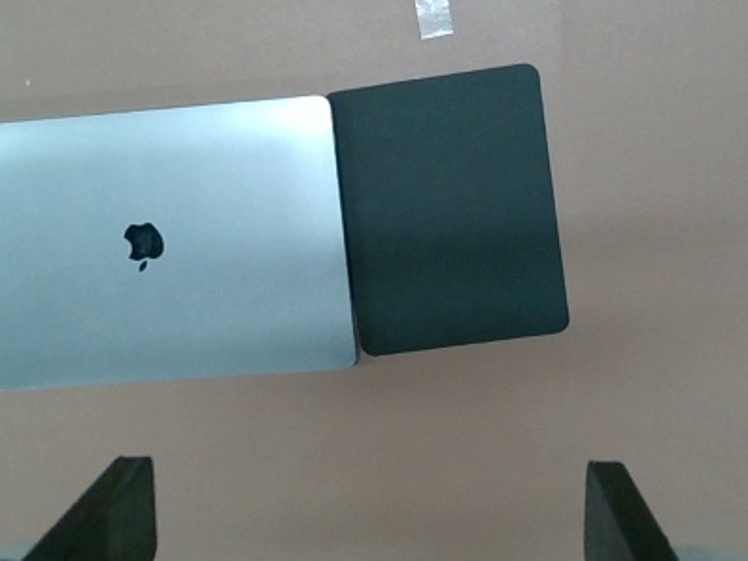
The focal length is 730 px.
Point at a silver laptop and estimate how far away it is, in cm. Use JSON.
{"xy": [144, 244], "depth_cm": 55.2}
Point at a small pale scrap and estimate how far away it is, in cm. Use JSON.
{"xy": [435, 17], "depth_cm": 53.5}
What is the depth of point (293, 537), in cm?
60.0
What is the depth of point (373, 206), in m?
0.554
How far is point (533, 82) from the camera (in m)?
0.538
